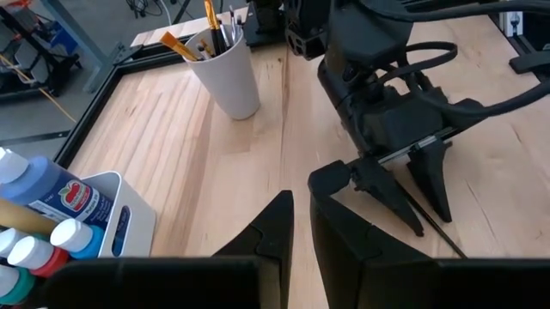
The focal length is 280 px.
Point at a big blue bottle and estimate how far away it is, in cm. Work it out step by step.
Pixel: (39, 185)
Opposite edges: (41, 214), (61, 168)
Apparent size = √((61 - 41)² + (214 - 168)²) = 50 px
Real size ≈ 4.8 cm
Depth = focal length × real size / apparent size = 280 × 4.8 / 50 = 26.9 cm
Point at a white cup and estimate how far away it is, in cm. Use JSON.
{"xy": [224, 72], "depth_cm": 37.0}
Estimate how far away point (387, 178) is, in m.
0.28
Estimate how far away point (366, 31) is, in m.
0.22
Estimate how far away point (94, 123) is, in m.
0.55
